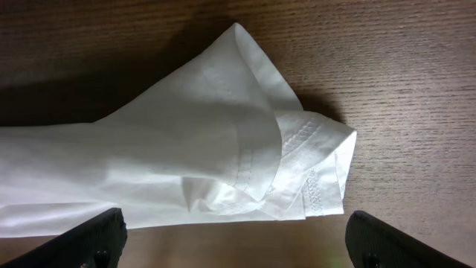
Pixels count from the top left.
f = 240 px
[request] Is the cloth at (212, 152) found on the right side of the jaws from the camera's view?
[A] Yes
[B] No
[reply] [B] No
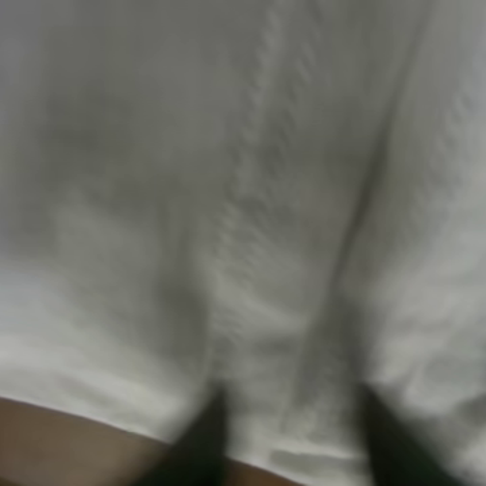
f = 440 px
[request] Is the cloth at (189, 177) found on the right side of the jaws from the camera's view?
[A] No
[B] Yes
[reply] [A] No
